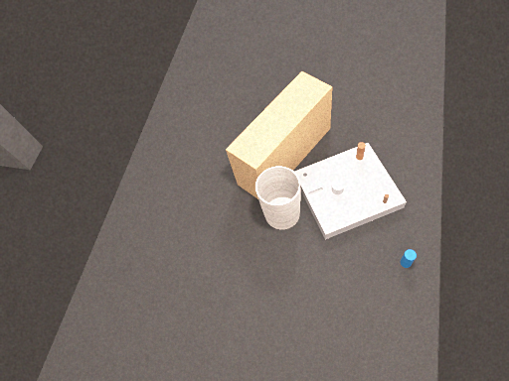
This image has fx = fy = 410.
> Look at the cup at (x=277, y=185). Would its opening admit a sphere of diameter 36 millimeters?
yes
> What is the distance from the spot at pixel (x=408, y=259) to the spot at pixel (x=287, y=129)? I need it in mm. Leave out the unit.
285
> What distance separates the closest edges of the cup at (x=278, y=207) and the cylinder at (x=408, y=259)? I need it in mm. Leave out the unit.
183
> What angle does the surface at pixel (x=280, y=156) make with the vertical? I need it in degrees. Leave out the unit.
0
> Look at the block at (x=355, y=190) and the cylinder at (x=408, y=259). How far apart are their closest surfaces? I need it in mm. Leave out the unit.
80
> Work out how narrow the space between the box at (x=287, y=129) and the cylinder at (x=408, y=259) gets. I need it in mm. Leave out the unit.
251
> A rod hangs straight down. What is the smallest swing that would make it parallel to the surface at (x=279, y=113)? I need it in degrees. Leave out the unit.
90
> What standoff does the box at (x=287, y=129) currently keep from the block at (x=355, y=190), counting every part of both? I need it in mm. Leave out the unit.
11
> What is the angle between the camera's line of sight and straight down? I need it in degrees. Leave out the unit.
29
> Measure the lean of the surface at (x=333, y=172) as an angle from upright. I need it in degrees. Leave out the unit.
90
